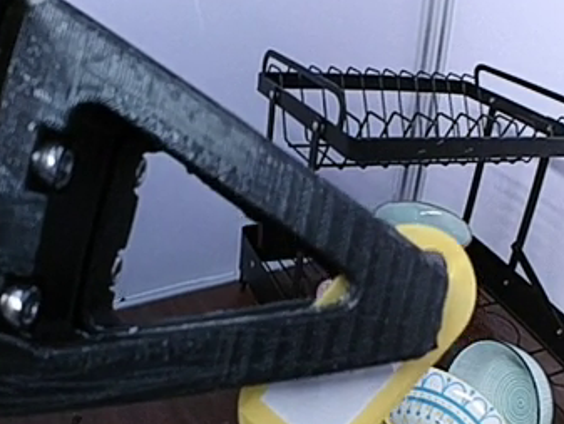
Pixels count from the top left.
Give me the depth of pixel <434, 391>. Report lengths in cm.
approximately 45.0 cm
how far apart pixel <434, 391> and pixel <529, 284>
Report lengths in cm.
approximately 21.1 cm
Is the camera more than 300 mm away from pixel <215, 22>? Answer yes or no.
yes
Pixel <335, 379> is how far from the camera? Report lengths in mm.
approximately 93 mm
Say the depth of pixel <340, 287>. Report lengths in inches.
approximately 3.6 in
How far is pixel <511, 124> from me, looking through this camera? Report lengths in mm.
approximately 598 mm
